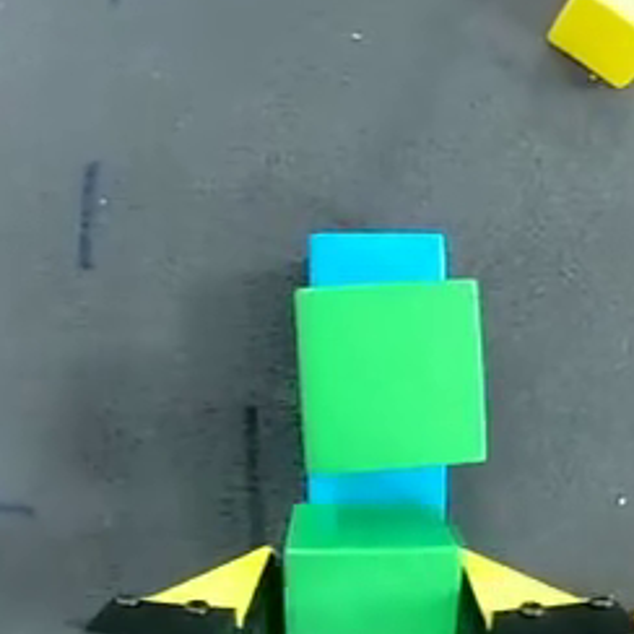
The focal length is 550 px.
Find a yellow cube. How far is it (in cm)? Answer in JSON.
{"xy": [617, 19], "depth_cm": 12.4}
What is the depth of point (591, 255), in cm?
15.2
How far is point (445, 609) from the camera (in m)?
0.09
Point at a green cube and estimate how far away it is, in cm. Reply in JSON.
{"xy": [385, 352], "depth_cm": 8.6}
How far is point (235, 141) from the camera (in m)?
0.14
